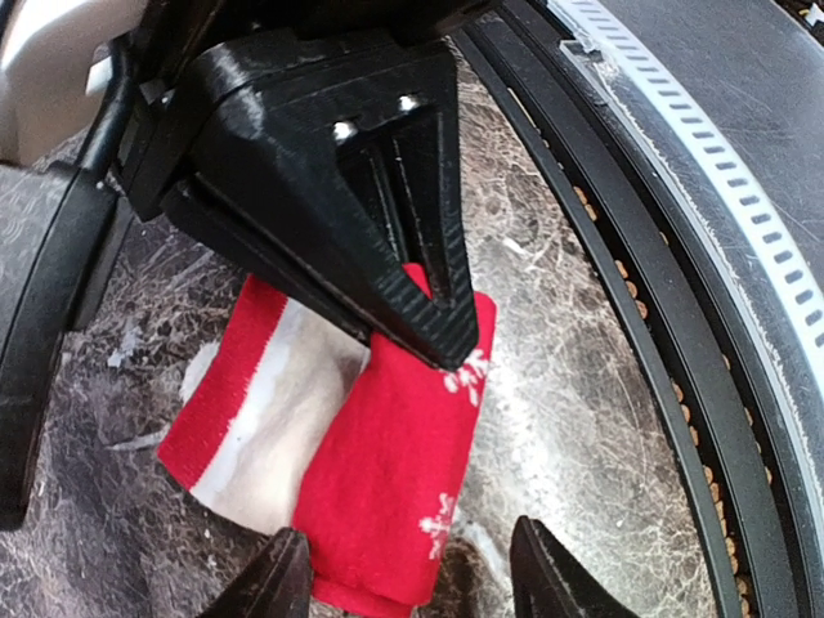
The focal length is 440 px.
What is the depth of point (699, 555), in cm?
10.9
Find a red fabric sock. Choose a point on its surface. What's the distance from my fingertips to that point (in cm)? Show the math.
Where the fingertips would meet: pixel (410, 541), depth ≈ 9.0 cm
Red fabric sock: pixel (384, 475), depth ≈ 9.2 cm
Forward = object depth - fingertip depth = 9.2 - 9.0 = 0.2 cm
Right of the fingertips ≈ -0.6 cm
Down from the fingertips ≈ -1.6 cm
Straight-line distance = sqrt(forward^2 + right^2 + down^2) = sqrt(0.2^2 + (-0.6)^2 + (-1.6)^2) = 1.7 cm
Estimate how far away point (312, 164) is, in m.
0.070
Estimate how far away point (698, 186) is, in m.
0.167
